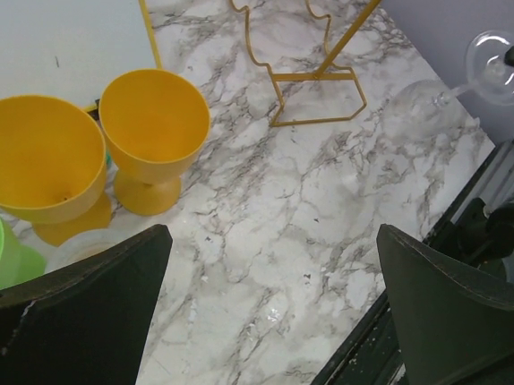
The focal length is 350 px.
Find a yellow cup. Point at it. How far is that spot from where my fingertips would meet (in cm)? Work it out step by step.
Where the fingertips would meet: pixel (273, 233), depth ≈ 14.9 cm
Yellow cup: pixel (154, 113), depth ≈ 32.6 cm
Ahead = object depth − fingertip depth = 32.6 − 14.9 = 17.7 cm
Right of the fingertips ≈ -11.9 cm
Down from the fingertips ≈ -8.9 cm
Distance = √(ahead² + right² + down²) = √(17.7² + (-11.9)² + (-8.9)²) = 23.1 cm
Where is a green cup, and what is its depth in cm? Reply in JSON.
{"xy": [14, 256], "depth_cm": 22.4}
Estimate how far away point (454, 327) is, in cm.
8.2
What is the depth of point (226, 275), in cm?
41.8
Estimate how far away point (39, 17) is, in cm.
32.7
